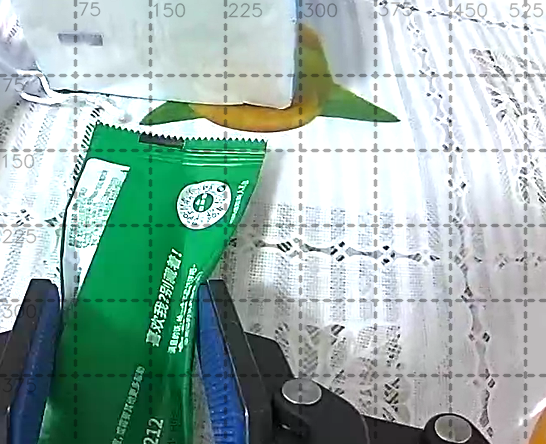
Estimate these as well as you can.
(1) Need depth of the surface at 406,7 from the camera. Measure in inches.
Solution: 8.3 in
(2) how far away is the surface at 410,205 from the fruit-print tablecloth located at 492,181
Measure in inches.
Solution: 1.4 in
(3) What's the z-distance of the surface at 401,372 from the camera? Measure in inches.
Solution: 5.3 in
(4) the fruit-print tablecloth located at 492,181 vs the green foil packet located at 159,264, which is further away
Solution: the fruit-print tablecloth
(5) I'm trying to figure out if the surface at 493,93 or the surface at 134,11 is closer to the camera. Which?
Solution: the surface at 134,11
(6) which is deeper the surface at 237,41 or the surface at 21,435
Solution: the surface at 237,41
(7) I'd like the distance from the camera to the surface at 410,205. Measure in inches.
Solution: 6.3 in
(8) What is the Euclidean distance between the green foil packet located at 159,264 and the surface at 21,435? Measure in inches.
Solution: 2.4 in
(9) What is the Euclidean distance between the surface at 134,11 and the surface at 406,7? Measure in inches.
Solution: 5.1 in
